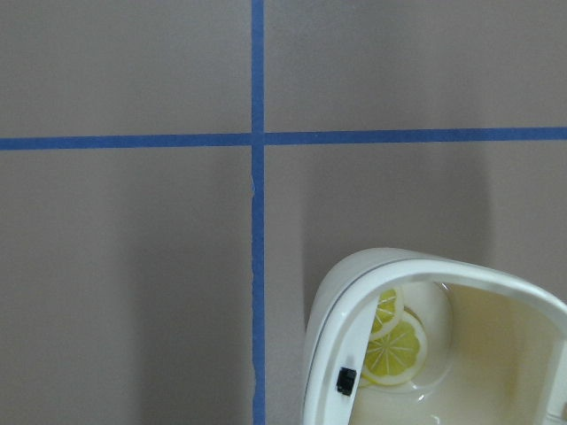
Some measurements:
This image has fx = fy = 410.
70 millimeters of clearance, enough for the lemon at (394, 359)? Yes.
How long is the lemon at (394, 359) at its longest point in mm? Tip to tip, the lemon at (394, 359) measures about 57 millimeters.
